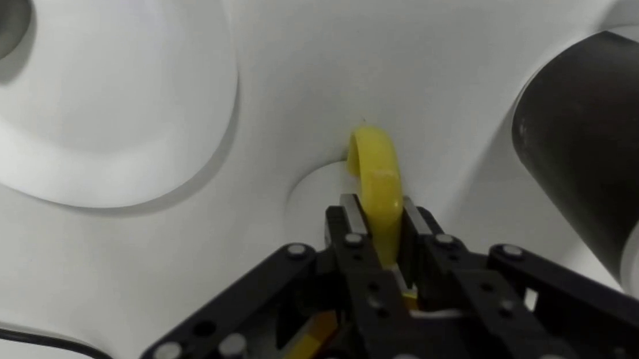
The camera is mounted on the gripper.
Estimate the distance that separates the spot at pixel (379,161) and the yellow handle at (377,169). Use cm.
0.4 centimetres
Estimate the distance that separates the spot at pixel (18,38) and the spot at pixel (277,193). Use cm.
15.3 centimetres
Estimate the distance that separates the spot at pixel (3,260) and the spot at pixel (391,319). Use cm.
31.4 centimetres
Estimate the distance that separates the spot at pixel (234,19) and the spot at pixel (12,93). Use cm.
12.9 centimetres
